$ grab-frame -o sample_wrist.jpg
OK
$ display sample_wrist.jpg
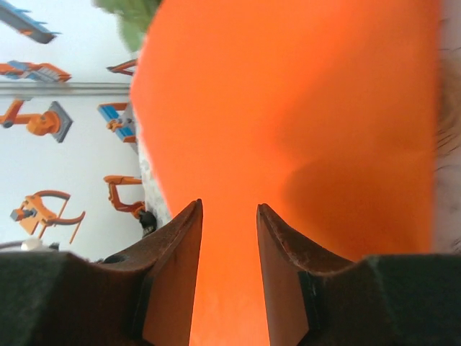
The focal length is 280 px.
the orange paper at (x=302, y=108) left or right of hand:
right
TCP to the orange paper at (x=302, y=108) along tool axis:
4.7 centimeters
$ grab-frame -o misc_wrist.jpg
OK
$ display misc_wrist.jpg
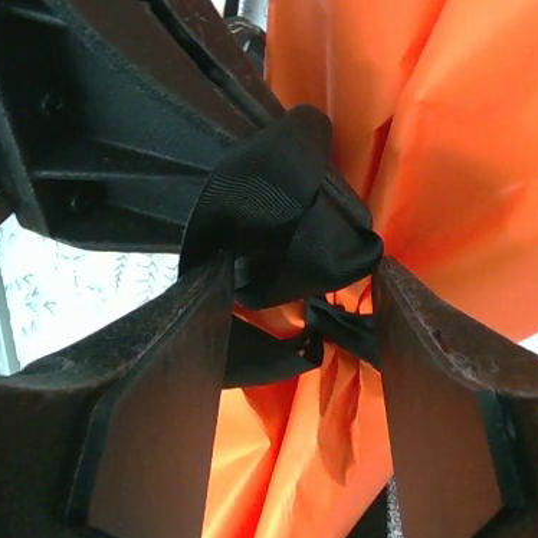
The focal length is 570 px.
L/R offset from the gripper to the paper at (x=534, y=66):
5.3 centimeters to the right
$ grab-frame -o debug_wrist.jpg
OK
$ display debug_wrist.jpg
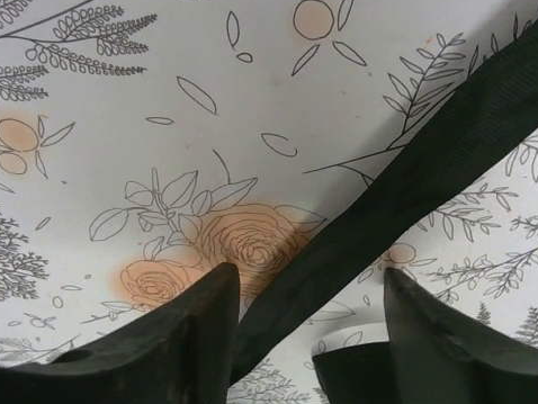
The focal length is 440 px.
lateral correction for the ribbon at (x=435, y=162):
right
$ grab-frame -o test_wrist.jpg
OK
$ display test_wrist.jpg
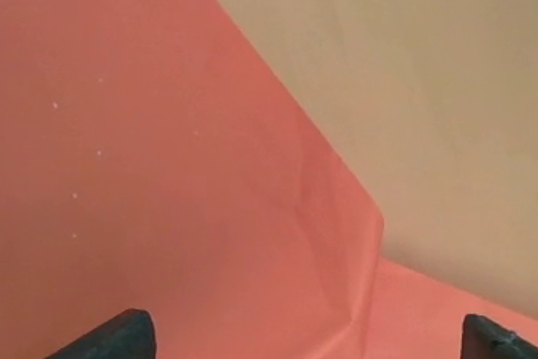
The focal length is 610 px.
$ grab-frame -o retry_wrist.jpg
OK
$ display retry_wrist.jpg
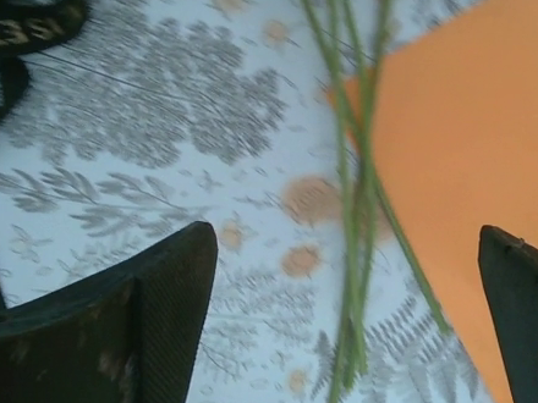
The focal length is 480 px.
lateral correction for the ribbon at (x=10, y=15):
15.3 centimeters to the left
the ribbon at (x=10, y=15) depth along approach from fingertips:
11.0 centimeters
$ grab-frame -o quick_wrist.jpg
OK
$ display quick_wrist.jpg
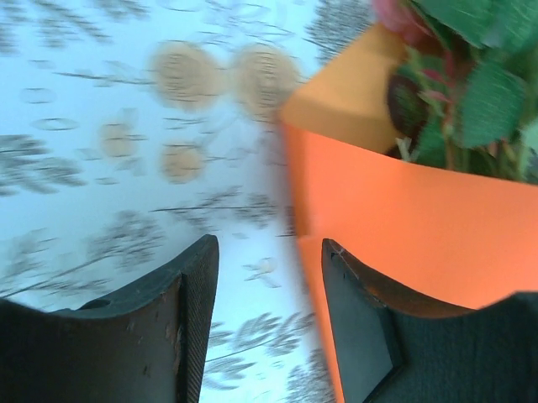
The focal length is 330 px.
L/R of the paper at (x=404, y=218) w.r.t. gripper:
right
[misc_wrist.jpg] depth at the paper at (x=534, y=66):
12.6 centimeters
